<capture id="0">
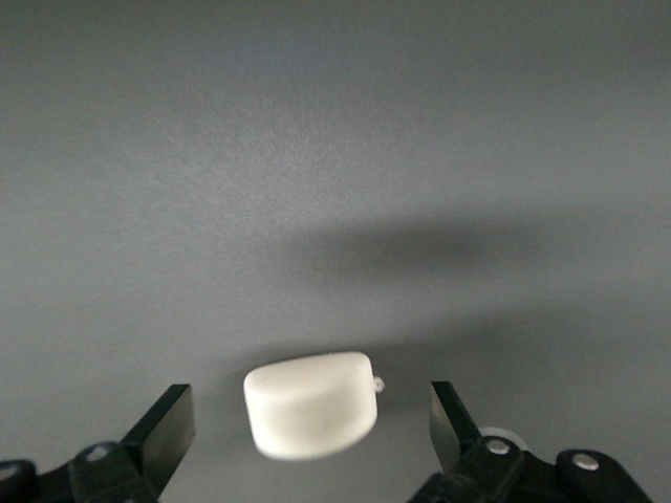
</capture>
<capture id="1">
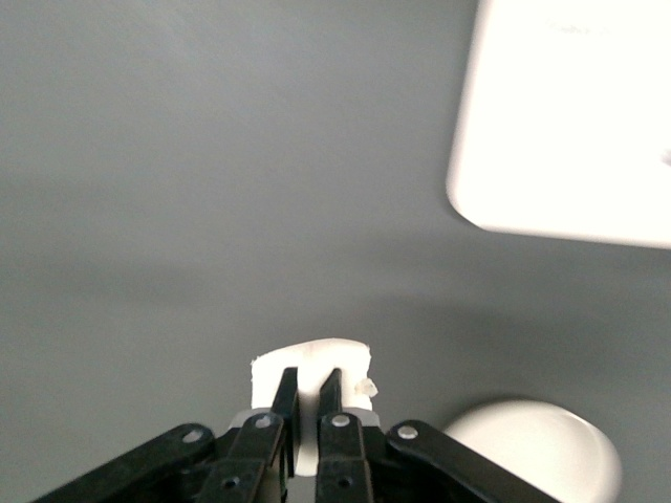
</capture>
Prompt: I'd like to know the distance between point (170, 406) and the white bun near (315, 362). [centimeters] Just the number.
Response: 36.4

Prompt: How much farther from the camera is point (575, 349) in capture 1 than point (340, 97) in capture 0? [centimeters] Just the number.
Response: 22.7

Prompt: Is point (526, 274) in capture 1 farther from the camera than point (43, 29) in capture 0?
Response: yes

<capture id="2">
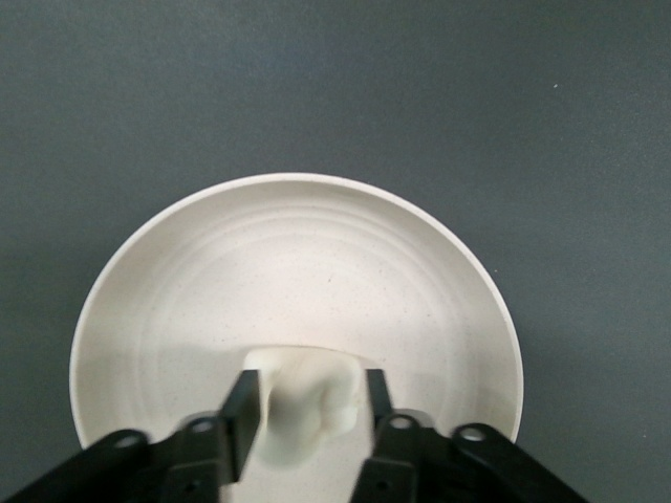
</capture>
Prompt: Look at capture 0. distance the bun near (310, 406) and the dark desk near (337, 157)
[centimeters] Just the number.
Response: 11.7

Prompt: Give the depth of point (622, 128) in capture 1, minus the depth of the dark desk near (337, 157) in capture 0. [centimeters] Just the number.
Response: 15.2

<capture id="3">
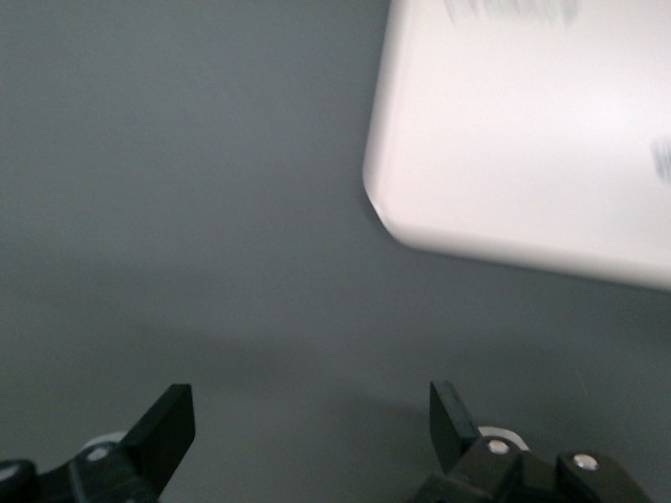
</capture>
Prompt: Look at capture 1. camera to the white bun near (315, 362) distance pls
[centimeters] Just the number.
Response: 16.1

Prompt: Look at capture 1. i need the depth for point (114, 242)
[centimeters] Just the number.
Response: 39.7

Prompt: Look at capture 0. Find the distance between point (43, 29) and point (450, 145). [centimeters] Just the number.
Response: 20.3

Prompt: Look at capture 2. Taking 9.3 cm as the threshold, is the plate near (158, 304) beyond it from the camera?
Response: yes

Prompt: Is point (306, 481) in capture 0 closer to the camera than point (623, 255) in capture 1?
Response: yes

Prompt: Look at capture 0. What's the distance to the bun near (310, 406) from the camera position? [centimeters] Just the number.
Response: 18.3

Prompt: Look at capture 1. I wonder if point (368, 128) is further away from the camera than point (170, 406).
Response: no

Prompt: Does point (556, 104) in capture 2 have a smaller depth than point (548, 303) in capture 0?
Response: yes

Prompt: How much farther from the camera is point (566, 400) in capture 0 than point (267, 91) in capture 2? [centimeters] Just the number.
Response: 3.5

